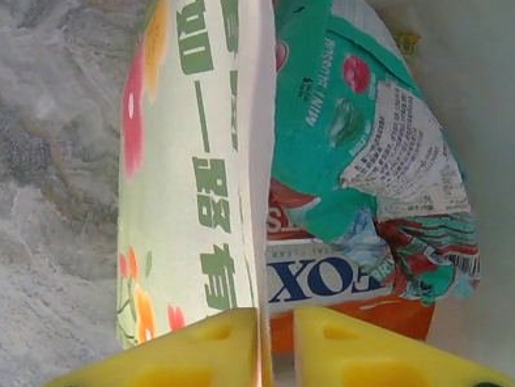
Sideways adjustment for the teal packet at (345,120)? Best guess: 2.2 centimeters right.
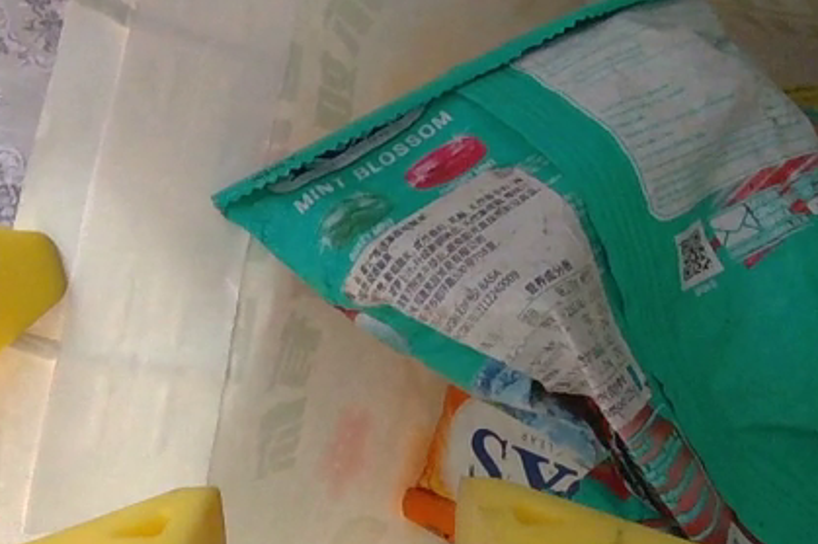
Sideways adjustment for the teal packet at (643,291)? Best guess: 6.1 centimeters right.
